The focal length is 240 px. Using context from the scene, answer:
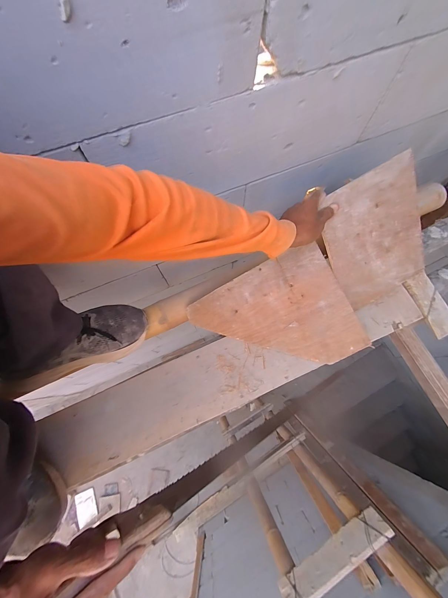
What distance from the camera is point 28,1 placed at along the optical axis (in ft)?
0.726

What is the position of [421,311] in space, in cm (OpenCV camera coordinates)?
(44.3, 2.8, 54.1)

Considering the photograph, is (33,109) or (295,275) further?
(295,275)

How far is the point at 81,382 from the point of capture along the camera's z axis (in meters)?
0.951

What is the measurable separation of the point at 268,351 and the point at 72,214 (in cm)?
42.4

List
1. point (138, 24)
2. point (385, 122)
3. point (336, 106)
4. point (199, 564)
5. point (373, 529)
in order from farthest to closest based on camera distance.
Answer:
point (199, 564)
point (373, 529)
point (385, 122)
point (336, 106)
point (138, 24)

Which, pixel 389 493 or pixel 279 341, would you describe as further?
pixel 389 493

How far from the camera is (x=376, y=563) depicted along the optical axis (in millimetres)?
869

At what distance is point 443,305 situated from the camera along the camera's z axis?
543 millimetres

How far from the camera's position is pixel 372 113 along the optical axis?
20.93 inches

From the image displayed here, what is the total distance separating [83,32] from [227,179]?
31.6 centimetres

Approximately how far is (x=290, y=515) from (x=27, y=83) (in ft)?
6.552

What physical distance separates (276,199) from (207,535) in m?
2.154

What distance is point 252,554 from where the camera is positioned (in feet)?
4.328

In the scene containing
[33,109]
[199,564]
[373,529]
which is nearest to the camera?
[33,109]

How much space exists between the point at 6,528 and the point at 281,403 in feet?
7.131

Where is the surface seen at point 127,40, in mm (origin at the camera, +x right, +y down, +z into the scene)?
(-108, -290, 271)

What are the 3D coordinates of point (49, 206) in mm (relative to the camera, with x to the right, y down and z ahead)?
(-132, -70, 182)

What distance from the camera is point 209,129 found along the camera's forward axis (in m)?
0.406

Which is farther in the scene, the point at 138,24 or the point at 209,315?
the point at 209,315

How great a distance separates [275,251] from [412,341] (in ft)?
1.626

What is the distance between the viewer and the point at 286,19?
311mm

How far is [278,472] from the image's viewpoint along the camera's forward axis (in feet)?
6.192
